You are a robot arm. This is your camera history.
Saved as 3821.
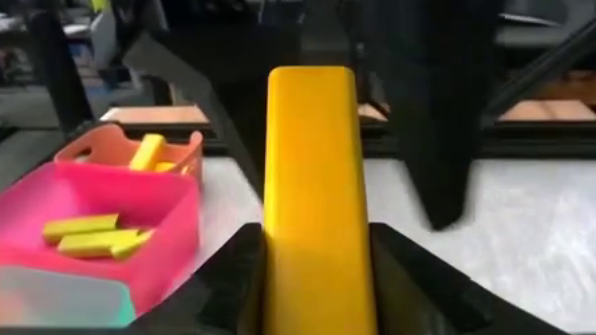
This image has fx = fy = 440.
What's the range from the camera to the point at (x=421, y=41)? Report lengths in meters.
0.084

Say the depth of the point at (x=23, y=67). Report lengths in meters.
3.308

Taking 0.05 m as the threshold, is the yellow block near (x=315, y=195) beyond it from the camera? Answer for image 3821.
Yes

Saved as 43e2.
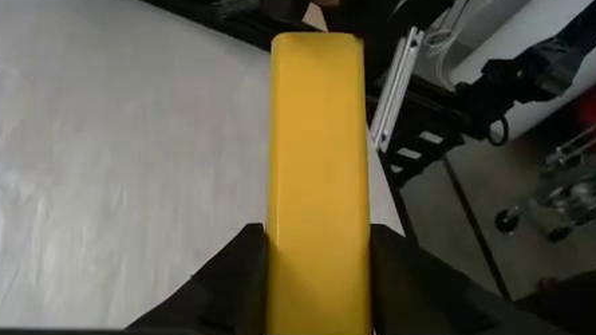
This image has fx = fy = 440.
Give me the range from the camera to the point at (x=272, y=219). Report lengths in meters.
0.101

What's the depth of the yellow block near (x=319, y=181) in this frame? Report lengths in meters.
0.104

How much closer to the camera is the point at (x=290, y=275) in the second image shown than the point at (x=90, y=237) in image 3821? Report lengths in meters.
0.307

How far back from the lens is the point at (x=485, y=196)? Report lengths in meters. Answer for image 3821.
0.463

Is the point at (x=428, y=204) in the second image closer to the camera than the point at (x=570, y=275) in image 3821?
No

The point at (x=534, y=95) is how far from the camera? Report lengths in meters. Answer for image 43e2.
0.667

